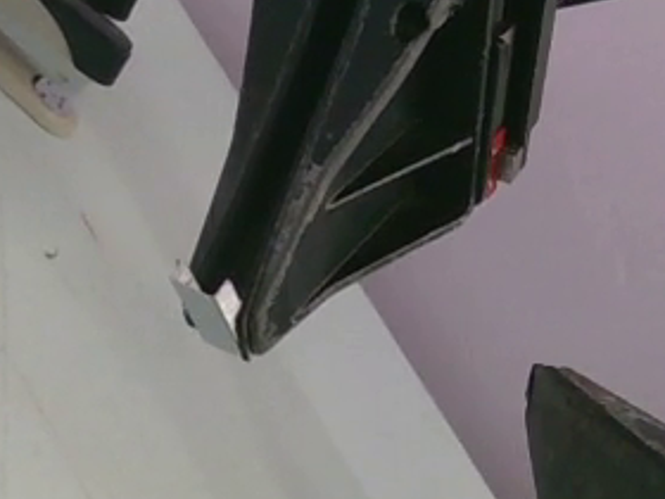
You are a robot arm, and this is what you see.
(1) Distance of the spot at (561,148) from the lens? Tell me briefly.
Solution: The camera is 796 mm from the spot at (561,148).
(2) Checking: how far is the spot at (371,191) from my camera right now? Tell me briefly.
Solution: Estimated at 254 mm.
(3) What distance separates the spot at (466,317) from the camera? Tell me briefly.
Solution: That's 827 mm.
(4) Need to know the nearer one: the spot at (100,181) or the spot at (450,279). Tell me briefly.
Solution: Pretty sure it's the spot at (100,181).
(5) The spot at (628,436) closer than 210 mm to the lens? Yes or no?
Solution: yes
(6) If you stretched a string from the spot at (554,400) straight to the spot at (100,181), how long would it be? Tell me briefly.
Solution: About 449 mm.
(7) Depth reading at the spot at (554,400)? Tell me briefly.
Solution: Its depth is about 140 mm.
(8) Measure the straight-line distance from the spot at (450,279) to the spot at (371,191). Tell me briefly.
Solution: I'd say 583 mm.
